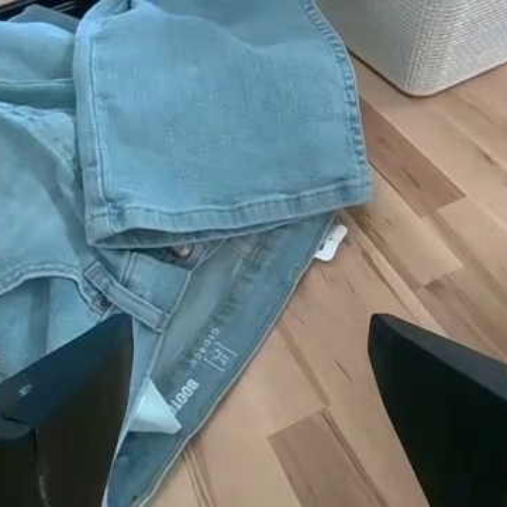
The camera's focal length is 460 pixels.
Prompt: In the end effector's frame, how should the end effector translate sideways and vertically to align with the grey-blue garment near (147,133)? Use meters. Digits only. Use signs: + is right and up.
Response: -0.056, 0.025

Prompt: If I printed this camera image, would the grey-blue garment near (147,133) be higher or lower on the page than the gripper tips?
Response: higher

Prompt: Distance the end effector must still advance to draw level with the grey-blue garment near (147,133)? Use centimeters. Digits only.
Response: 21.5

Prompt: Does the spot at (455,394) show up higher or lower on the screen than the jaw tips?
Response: lower

